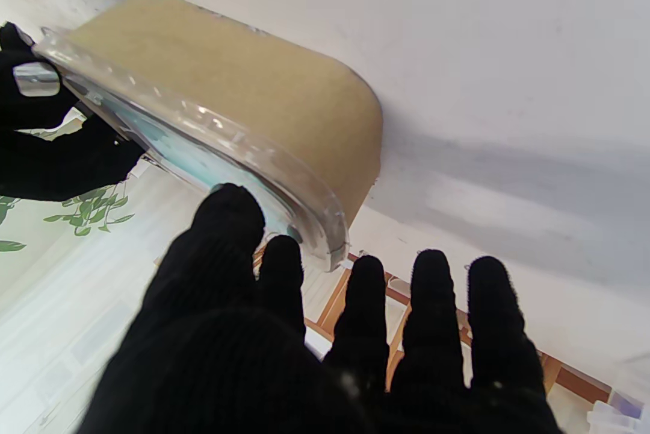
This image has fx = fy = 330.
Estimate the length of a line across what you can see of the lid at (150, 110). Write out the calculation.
True size ~ 15.5 cm
Endpoints: (41, 41), (347, 236)
Size in the image = sqrt((347 - 41)**2 + (236 - 41)**2) = 363 px
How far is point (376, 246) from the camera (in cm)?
30.9
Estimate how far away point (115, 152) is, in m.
0.204
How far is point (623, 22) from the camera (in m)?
0.074
